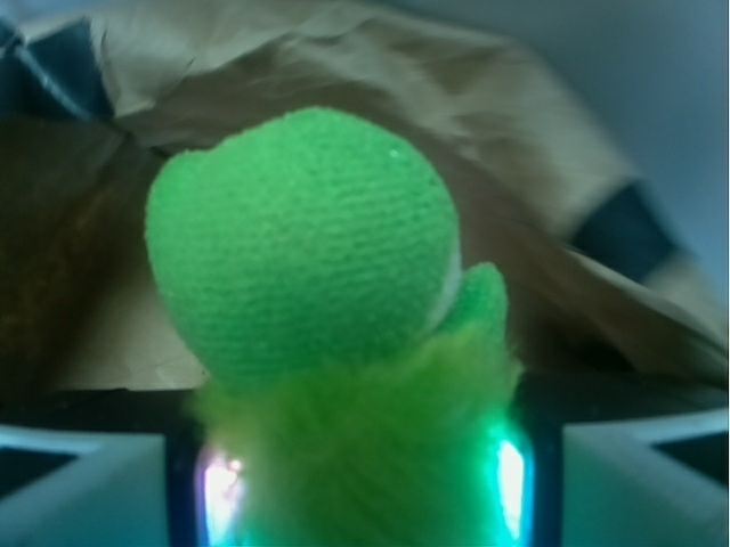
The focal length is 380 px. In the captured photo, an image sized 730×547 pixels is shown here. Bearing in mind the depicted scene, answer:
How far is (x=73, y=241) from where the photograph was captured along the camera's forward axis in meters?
0.169

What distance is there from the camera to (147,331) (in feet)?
0.571

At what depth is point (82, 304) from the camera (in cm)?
17.1

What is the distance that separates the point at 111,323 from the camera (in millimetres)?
173

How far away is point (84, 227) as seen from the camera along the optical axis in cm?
17.2

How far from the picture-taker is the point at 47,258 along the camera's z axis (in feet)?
0.533

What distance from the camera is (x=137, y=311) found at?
0.175 m

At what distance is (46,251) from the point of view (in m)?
0.162
